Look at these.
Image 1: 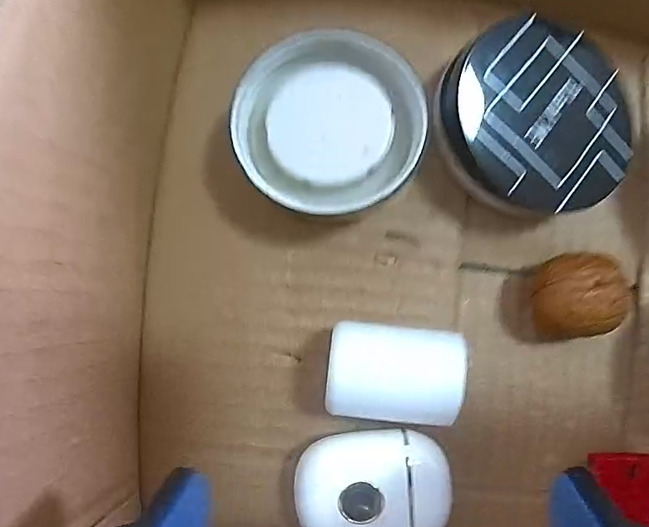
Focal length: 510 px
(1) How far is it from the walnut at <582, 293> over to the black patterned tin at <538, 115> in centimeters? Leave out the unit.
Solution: 6.4
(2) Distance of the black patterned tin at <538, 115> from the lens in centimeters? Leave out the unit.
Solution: 16.0
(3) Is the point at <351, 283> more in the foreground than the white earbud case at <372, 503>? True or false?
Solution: False
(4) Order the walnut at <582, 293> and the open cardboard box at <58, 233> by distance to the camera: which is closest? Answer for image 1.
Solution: open cardboard box
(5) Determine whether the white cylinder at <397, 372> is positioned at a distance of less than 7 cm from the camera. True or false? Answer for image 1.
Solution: False
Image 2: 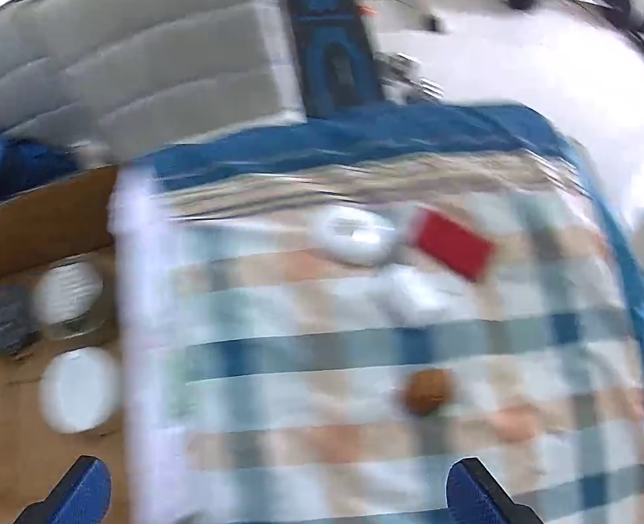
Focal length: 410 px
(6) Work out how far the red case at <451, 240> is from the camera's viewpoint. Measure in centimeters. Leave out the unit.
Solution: 33.3
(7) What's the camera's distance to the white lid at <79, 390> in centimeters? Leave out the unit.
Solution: 26.1
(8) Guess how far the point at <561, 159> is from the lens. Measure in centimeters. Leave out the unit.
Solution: 35.1
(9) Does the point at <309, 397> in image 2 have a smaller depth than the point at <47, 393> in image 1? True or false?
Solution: False
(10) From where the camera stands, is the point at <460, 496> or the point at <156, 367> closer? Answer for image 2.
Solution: point at <460, 496>
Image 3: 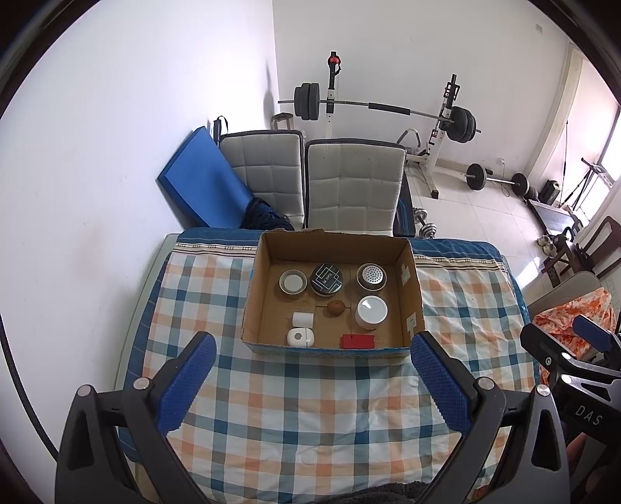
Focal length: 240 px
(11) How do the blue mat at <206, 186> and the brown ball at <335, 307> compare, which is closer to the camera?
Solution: brown ball
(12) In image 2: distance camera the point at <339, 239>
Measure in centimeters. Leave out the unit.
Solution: 32.9
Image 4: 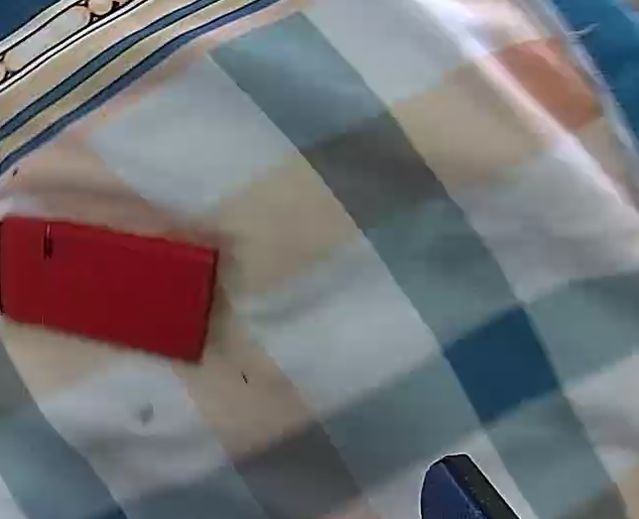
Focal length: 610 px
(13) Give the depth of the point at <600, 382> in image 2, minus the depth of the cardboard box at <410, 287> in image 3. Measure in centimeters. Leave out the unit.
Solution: -20.2
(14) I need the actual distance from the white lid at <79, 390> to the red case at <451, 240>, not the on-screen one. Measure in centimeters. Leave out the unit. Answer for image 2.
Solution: 32.5
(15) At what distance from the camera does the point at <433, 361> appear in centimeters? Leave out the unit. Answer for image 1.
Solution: 15.4
